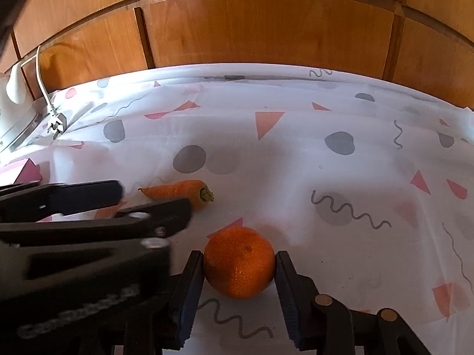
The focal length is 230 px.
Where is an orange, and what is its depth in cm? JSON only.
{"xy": [239, 261], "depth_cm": 10.4}
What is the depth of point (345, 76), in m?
0.27
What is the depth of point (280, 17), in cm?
23.7
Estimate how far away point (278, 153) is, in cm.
19.3
